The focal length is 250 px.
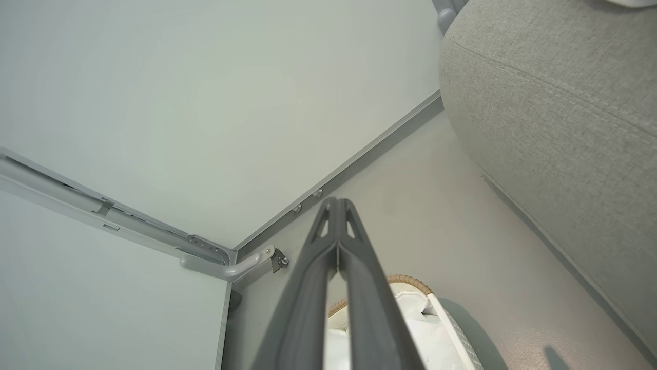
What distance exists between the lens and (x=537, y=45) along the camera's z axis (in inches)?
7.57

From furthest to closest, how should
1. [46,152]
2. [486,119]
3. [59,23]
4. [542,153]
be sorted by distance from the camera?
[46,152]
[59,23]
[486,119]
[542,153]

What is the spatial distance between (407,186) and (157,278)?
671 mm

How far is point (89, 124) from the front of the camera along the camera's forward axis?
54.1 cm

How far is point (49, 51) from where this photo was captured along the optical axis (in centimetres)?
44.0

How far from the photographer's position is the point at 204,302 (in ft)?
2.246

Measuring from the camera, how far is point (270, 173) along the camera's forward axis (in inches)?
27.88

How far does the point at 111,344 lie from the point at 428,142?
0.837m

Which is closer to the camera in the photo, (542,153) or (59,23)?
(542,153)

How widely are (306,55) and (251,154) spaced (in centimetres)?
28.1

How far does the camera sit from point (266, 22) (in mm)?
486

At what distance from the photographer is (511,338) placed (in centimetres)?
34.4

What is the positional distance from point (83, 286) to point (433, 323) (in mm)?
686

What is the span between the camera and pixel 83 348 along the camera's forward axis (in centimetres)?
45.5

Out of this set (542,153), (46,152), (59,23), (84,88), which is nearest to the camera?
(542,153)

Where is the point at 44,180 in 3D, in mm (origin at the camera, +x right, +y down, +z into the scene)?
(-673, -7, 569)

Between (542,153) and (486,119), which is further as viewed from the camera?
(486,119)

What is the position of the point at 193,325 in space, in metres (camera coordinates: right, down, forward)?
(-0.341, 0.362, 0.632)

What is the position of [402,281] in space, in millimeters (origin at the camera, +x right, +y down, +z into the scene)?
(108, 141, 363)

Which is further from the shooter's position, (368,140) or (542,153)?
(368,140)

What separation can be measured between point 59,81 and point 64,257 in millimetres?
363

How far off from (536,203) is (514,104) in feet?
0.333

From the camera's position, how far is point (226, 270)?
0.769 meters
